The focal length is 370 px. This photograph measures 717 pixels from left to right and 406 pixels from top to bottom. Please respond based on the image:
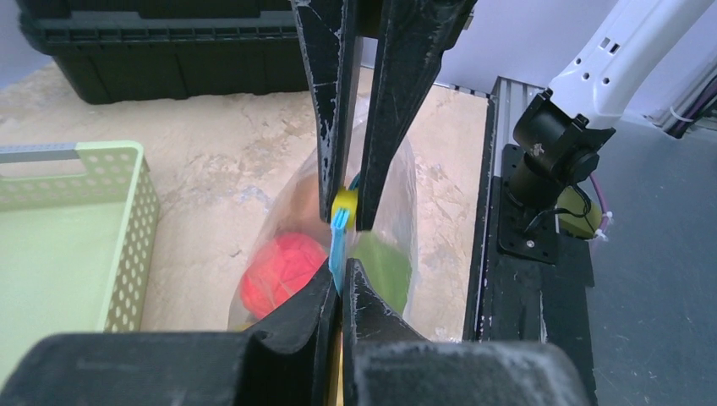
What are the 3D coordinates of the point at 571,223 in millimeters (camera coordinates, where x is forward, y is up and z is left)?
(461, -24, -265)

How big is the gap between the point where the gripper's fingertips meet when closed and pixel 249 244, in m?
0.288

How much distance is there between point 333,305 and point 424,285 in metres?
0.319

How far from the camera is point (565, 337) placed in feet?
1.208

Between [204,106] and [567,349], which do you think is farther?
[204,106]

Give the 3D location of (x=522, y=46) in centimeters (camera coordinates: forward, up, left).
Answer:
(63.3, 27.7, -28.0)

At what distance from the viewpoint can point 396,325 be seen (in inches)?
3.15

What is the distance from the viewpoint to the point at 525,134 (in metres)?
0.402

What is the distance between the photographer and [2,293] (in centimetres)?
34.4

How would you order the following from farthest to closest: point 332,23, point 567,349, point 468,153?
1. point 468,153
2. point 567,349
3. point 332,23

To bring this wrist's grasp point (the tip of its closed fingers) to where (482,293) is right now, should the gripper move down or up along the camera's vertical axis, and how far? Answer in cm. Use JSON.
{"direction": "down", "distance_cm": 7.3}

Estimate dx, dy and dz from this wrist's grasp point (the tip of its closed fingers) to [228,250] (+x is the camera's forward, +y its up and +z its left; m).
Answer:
(0.253, -0.026, 0.141)

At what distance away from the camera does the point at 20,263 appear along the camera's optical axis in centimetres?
36.4

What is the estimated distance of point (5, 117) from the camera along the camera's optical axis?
496mm

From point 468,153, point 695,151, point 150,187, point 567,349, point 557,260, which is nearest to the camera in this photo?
point 567,349

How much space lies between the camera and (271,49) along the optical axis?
20.10 inches

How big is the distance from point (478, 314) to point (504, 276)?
5.9cm

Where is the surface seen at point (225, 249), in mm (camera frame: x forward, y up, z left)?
(402, -49, 152)

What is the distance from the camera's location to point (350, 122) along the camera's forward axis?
118mm

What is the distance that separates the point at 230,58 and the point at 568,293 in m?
0.527

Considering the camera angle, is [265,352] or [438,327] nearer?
[265,352]

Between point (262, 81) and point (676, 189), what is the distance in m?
0.641

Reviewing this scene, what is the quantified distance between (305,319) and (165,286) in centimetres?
34.5

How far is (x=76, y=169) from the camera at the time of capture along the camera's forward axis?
1.285ft

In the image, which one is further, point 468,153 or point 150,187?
point 468,153

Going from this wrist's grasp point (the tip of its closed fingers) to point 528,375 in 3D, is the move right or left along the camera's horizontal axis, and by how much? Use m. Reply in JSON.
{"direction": "right", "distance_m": 0.021}

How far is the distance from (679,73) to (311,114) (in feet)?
1.958
